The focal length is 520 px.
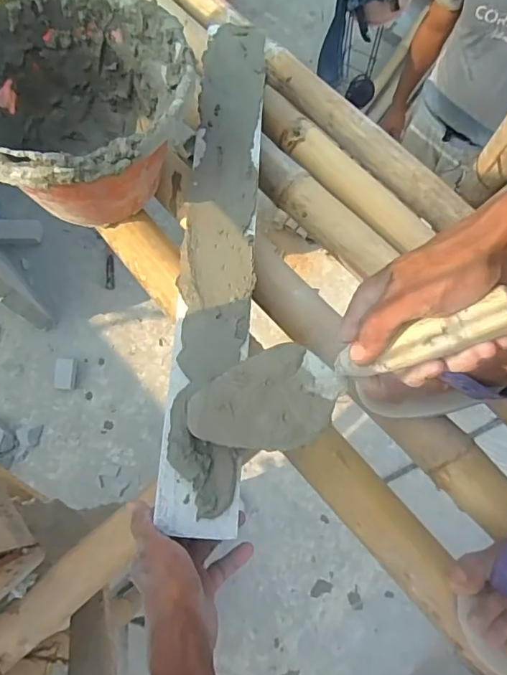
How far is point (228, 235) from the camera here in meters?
0.548

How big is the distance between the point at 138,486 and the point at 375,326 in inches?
79.71

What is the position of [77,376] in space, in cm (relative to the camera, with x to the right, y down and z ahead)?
(-80.9, 16.5, 235.5)

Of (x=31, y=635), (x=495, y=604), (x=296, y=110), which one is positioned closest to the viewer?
(x=495, y=604)

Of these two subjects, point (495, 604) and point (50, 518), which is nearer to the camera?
point (495, 604)

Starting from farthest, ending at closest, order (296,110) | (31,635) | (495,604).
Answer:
(296,110), (31,635), (495,604)

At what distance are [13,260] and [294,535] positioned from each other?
1.757 m

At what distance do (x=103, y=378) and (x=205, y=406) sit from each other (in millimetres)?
2000

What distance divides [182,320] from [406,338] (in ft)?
0.777

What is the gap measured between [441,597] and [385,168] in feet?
1.635

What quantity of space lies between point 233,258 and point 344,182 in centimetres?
22.7

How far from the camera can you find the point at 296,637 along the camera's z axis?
6.860 ft

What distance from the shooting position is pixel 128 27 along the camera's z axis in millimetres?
546

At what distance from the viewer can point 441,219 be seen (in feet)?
2.174

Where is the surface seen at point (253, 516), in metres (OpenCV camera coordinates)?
(-0.005, 0.722, 2.173)

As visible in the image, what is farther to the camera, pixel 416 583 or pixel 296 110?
pixel 296 110

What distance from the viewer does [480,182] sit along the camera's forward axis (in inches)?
30.49

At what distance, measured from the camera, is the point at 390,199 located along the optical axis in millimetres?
667

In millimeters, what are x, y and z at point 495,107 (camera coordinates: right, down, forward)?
(682, -659, 1468)

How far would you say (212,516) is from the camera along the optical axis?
1.501 feet

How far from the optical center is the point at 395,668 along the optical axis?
6.921 feet

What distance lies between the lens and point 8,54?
1.798 feet
